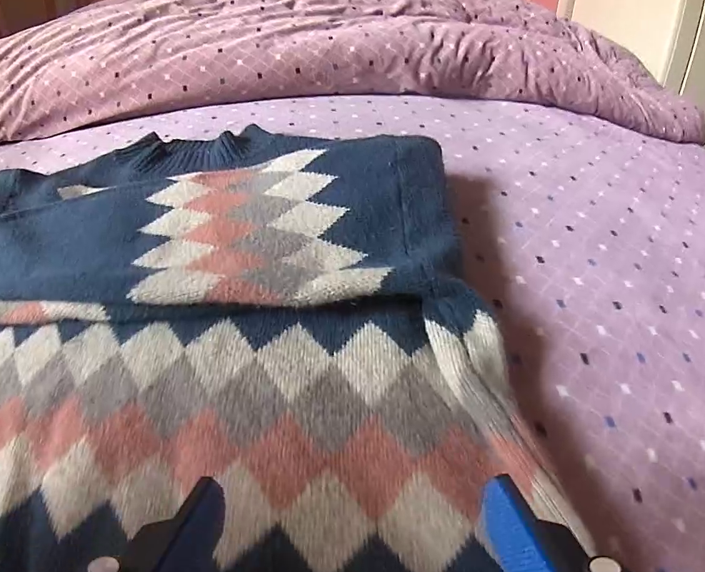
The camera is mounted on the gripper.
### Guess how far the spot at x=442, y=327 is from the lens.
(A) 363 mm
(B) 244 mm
(B) 244 mm

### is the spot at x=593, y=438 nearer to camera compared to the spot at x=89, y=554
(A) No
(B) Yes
(A) No

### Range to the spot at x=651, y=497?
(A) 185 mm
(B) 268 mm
(A) 185 mm

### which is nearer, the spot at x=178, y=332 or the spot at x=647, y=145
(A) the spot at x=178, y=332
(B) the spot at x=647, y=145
(A) the spot at x=178, y=332

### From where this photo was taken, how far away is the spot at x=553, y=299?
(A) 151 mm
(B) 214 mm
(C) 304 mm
(C) 304 mm

